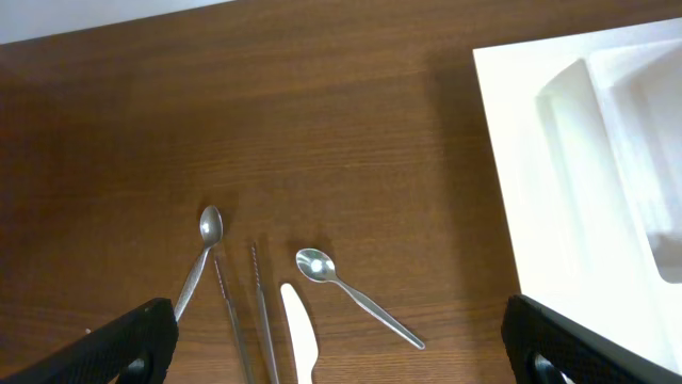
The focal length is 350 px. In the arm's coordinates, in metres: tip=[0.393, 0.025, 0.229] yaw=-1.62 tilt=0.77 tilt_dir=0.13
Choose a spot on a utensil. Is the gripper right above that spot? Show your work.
Utensil: pixel (313, 261)
Where the gripper would land: (384, 304)
Gap right in the image ≈ -0.066 m
Gap up in the image ≈ 0.038 m
Image right, in the arm's axes = (cos(yaw), sin(yaw)) = (cos(-1.62), sin(-1.62)) = (-0.049, -0.999)
Image up, in the arm's axes = (-sin(yaw), cos(yaw)) = (0.999, -0.049)
Move = gap right × image right + gap up × image up = -0.066 × (-0.049, -0.999) + 0.038 × (0.999, -0.049) = (0.041, 0.064) m
New position = tip + move = (0.393, 0.025) + (0.041, 0.064) = (0.434, 0.089) m
Distance to move = √(0.041² + 0.064²) = 0.076 m
Lined up (within 0.02 m)? 0.076 ≥ 0.02, so no
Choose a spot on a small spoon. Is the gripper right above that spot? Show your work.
Small spoon: pixel (209, 222)
Where the gripper would land: (384, 304)
Gap right in the image ≈ -0.175 m
Gap up in the image ≈ 0.077 m
Image right, in the arm's axes = (cos(yaw), sin(yaw)) = (cos(-1.62), sin(-1.62)) = (-0.049, -0.999)
Image up, in the arm's axes = (-sin(yaw), cos(yaw)) = (0.999, -0.049)
Move = gap right × image right + gap up × image up = -0.175 × (-0.049, -0.999) + 0.077 × (0.999, -0.049) = (0.085, 0.171) m
New position = tip + move = (0.393, 0.025) + (0.085, 0.171) = (0.478, 0.196) m
Distance to move = √(0.085² + 0.171²) = 0.191 m
Lined up (within 0.02 m)? 0.191 ≥ 0.02, so no
